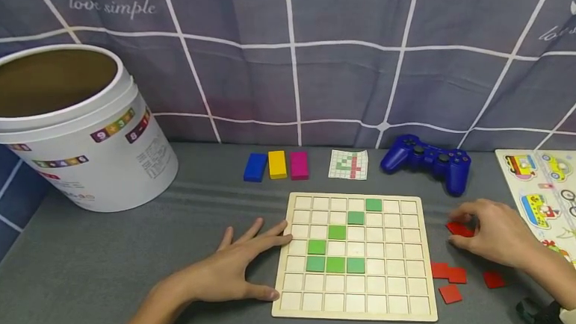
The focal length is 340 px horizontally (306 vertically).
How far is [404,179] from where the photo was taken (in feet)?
1.95

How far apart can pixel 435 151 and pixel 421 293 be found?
0.903ft

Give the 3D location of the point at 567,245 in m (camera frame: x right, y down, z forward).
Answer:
(0.434, 0.143, 0.469)

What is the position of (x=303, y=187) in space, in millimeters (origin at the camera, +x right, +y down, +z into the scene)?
(27, 49, 594)

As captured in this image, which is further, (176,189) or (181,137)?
(181,137)

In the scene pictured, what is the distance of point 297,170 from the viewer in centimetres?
61.8

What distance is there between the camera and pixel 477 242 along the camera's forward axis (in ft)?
1.40

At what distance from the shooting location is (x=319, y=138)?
0.65 meters

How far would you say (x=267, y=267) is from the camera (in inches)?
19.67

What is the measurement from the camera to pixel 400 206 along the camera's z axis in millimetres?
552

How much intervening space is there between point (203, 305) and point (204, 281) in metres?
0.07

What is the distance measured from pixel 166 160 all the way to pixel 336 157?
0.946 feet

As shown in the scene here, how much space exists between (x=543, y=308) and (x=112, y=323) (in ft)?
1.83

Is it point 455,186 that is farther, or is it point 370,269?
point 455,186

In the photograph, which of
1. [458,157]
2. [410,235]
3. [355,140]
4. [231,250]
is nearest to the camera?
[231,250]

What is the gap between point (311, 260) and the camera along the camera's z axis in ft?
1.64

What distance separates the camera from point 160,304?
0.39m

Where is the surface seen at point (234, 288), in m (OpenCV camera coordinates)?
(-0.064, 0.171, 0.426)

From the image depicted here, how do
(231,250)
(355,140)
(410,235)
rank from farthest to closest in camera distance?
1. (355,140)
2. (410,235)
3. (231,250)

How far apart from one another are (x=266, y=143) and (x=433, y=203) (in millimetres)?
333

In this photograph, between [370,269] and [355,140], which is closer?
[370,269]

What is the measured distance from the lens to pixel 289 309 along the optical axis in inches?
17.85

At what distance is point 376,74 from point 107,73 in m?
0.38
